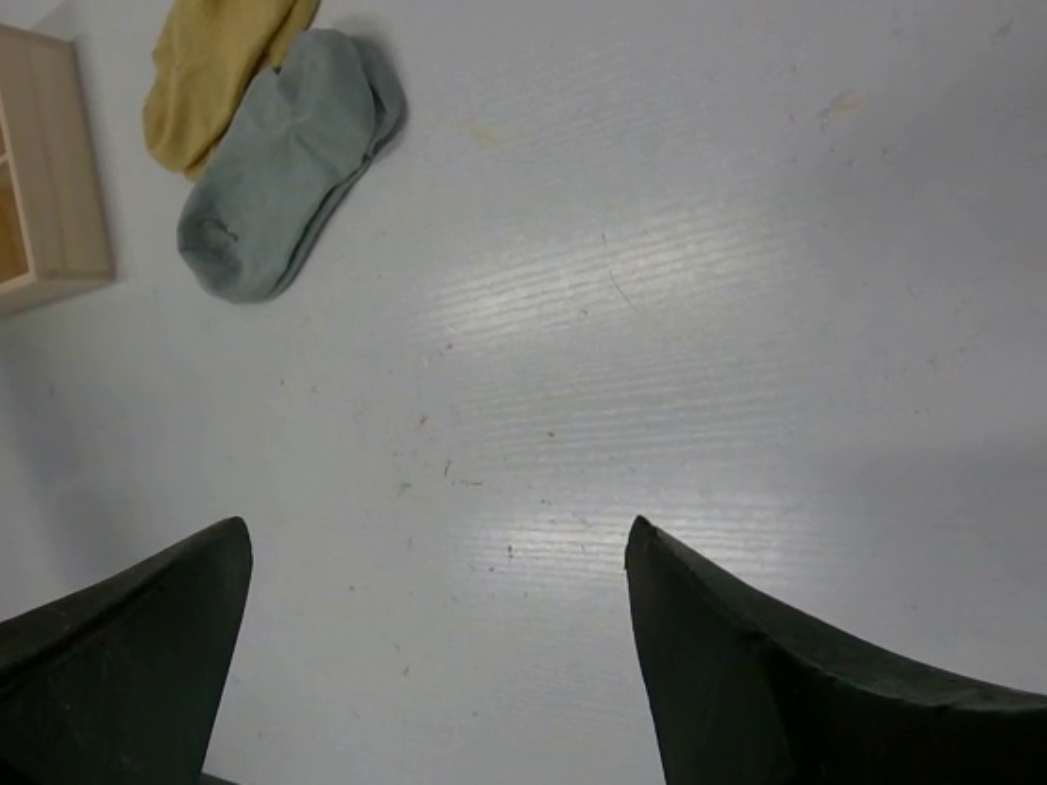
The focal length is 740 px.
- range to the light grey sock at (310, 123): 36 centimetres
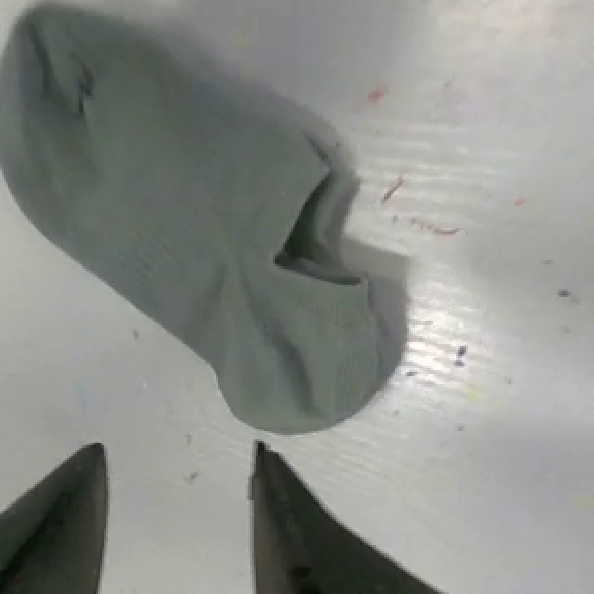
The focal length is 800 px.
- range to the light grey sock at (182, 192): 27 centimetres
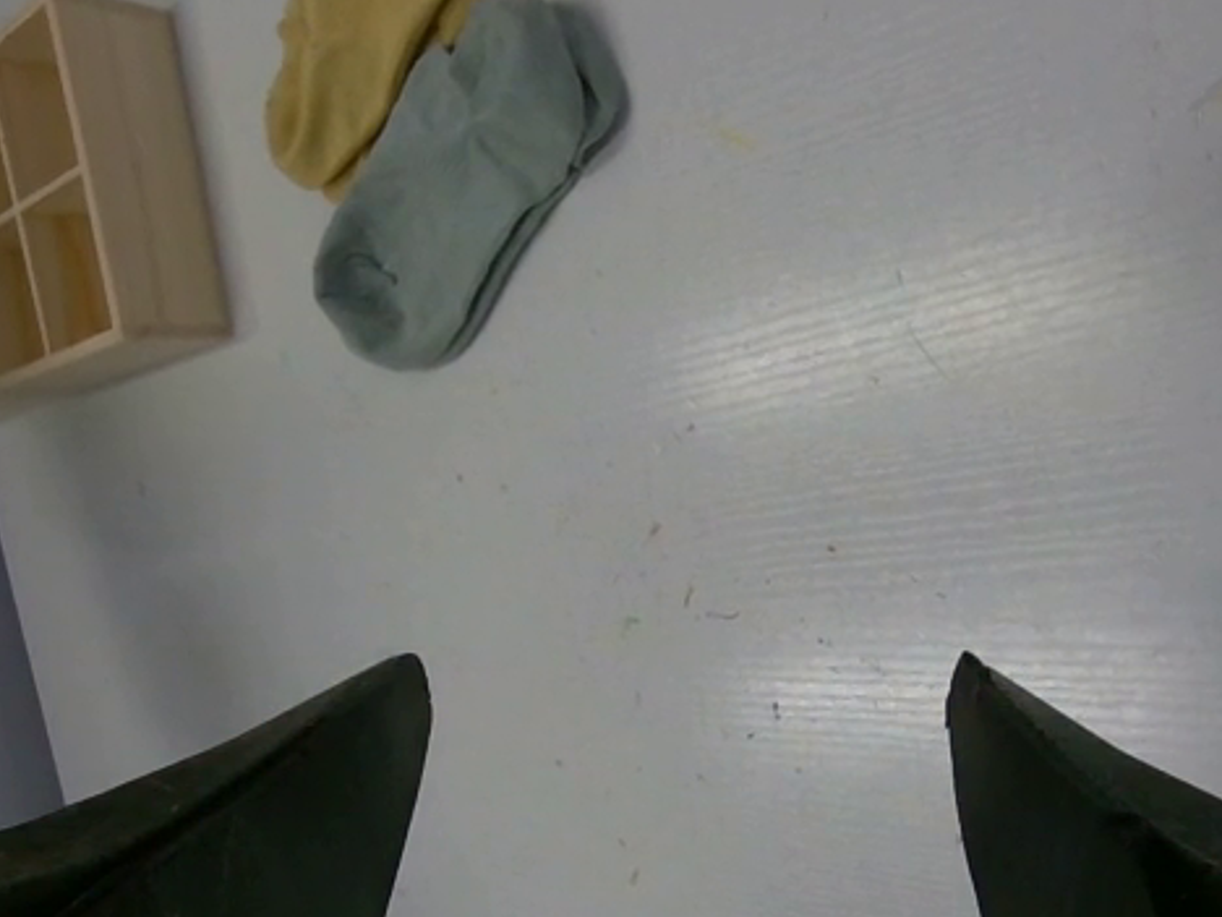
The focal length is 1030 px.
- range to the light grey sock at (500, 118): 36 centimetres
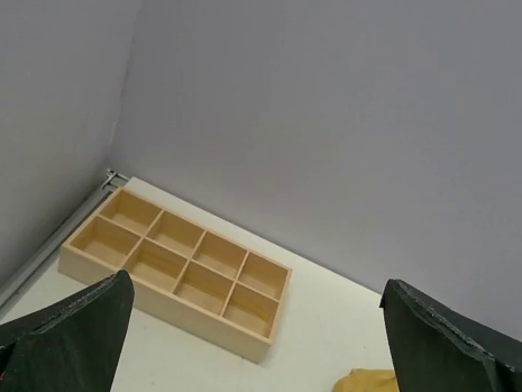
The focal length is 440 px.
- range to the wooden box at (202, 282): 66 centimetres
